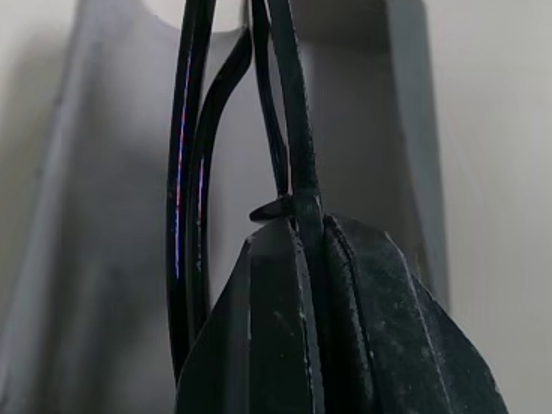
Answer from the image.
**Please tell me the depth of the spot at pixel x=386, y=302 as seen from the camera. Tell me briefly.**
Looks like 6.8 cm.

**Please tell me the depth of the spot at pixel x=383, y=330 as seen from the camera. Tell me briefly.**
Looks like 6.5 cm.

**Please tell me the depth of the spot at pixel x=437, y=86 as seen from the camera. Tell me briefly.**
Looks like 18.4 cm.

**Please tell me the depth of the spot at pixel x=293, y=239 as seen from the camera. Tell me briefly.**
Looks like 8.1 cm.

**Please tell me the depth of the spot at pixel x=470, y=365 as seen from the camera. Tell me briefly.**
Looks like 6.4 cm.

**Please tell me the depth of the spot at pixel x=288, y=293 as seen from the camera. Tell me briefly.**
Looks like 7.0 cm.

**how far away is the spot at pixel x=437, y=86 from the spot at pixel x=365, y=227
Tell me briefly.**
About 11.5 cm.

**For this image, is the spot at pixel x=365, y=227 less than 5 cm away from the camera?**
Nope.

